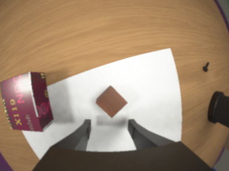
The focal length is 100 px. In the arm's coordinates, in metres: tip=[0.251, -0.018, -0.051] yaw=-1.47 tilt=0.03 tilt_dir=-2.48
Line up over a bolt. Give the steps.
Bolt: pixel (205, 67)
Where the gripper would land: (109, 120)
Offset right in the image ≈ 0.209 m
Offset up in the image ≈ 0.097 m
Image right, in the arm's axes = (cos(yaw), sin(yaw)) = (cos(-1.47), sin(-1.47)) = (0.101, -0.995)
Image up, in the arm's axes = (-sin(yaw), cos(yaw)) = (0.995, 0.101)
Move = offset right × image right + offset up × image up = 0.209 × (0.101, -0.995) + 0.097 × (0.995, 0.101) = (0.118, -0.198) m
New position = tip + move = (0.251, -0.018) + (0.118, -0.198) = (0.369, -0.216) m
Length of the move = √(0.118² + (-0.198)²) = 0.230 m
Lined up before moving (within 0.02 m)? 0.230 ≥ 0.02, so no
